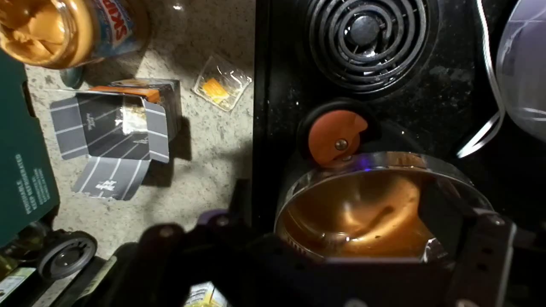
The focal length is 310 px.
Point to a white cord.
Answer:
[471,148]

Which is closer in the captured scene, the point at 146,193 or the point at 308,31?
the point at 308,31

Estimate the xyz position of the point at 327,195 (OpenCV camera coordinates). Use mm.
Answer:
(59, 46, 353)

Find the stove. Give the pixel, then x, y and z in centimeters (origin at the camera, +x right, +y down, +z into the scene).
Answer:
(281, 76), at (0.9, -10.9, 44.2)

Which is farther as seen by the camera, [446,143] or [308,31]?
[446,143]

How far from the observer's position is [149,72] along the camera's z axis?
497 millimetres

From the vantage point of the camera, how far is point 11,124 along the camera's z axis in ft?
1.604

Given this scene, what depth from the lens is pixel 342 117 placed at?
0.972 ft

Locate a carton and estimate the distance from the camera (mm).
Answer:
(117, 123), 478 mm

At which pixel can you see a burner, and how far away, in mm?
[364, 30], 404 mm

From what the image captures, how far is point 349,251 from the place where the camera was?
0.374m

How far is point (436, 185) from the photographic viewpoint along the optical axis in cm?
14.6

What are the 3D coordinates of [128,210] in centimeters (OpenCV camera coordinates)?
(-28.1, 10.8, 60.0)

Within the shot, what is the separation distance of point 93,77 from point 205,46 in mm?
194

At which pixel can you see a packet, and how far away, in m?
[219,87], 0.492 m

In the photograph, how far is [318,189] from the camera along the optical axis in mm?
347

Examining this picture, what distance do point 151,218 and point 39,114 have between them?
262mm

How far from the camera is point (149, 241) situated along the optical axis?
0.103 meters

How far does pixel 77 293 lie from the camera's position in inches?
20.48

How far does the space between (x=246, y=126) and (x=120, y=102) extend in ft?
0.635

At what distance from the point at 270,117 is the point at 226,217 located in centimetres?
35.7

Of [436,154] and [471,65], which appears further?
[436,154]
